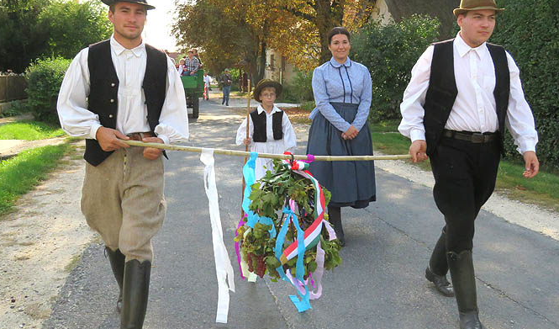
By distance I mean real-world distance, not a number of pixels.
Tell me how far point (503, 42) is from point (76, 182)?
9.00m

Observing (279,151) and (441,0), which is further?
(441,0)

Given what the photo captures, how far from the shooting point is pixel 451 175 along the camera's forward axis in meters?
3.87

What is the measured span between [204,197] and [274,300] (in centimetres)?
372

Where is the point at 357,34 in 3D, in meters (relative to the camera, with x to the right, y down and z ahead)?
(2.49, -4.11, 18.03)

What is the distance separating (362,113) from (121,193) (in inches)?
119

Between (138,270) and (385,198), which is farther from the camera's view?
(385,198)

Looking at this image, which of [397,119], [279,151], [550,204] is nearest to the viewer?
[279,151]

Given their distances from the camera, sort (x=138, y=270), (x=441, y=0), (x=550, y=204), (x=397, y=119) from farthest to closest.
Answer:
(x=441, y=0) > (x=397, y=119) > (x=550, y=204) > (x=138, y=270)

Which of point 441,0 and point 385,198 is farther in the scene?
point 441,0

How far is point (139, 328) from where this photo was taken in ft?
11.5

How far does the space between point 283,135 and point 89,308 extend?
9.64 ft

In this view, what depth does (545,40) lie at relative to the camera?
34.8ft

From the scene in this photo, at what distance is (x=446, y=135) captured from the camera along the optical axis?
12.8 ft

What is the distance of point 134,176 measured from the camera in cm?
360

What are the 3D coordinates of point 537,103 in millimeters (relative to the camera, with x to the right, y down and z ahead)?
(5014, -1176, 10936)

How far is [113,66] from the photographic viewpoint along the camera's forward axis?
3577mm

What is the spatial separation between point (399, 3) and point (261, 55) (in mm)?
14497

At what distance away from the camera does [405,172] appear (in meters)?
10.3

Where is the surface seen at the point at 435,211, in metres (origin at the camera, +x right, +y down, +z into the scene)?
(1.98, 0.60, 7.20)

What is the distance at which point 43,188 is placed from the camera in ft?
27.8

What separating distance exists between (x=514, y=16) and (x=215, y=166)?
22.4ft

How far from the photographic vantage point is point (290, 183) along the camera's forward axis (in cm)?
375
